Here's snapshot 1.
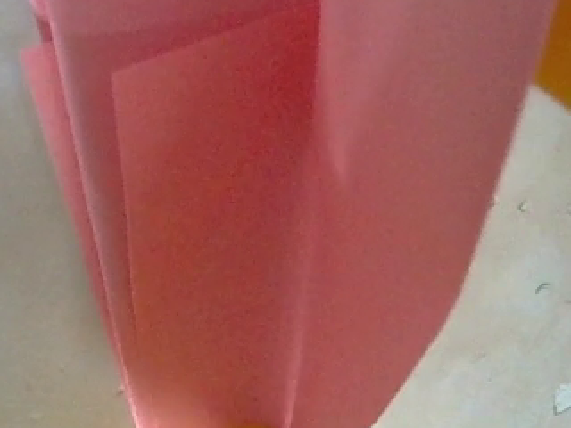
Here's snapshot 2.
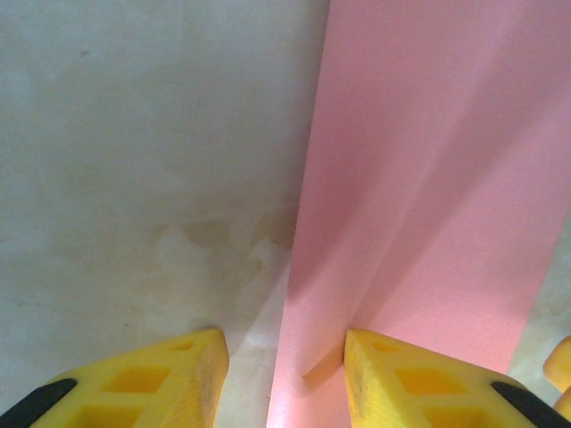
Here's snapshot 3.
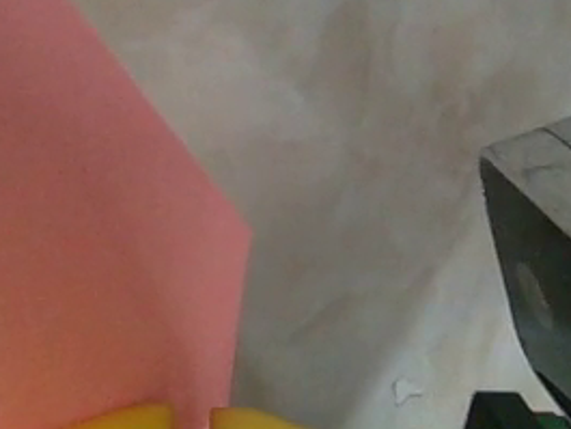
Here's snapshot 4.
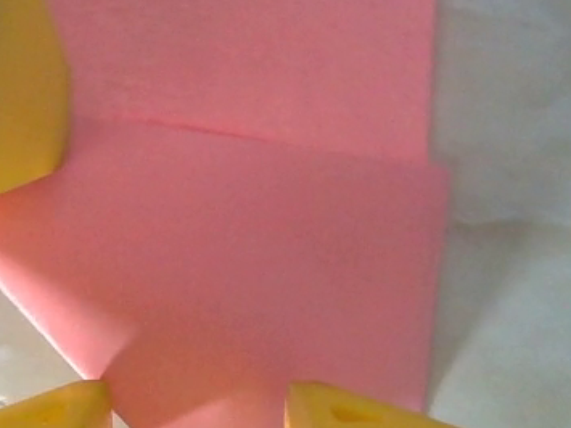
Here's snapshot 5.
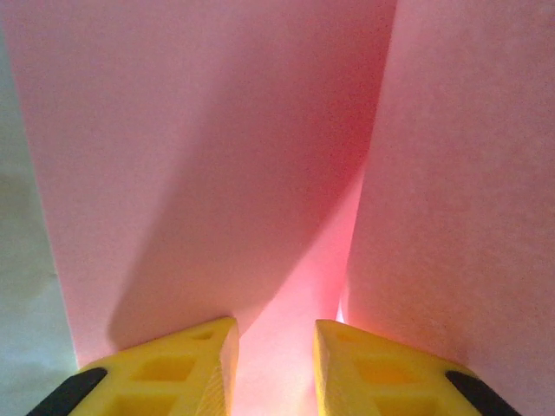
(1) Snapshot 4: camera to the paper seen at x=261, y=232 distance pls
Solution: 11.5 centimetres
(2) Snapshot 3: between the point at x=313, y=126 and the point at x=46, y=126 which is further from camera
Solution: the point at x=313, y=126
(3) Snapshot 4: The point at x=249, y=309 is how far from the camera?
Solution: 11.3 centimetres
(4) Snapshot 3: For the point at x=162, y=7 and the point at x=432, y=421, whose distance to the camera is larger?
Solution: the point at x=432, y=421
